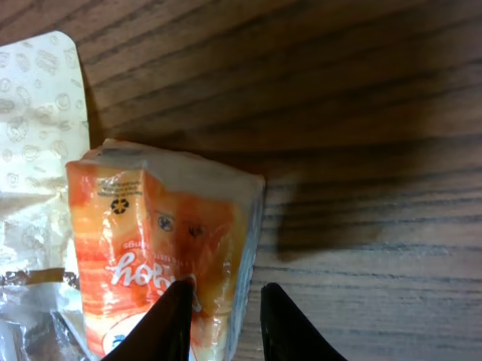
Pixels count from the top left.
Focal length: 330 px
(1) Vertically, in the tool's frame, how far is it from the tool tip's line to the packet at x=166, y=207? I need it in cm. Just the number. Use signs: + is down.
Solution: -3
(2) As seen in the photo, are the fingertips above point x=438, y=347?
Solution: yes
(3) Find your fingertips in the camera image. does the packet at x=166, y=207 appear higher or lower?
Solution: higher
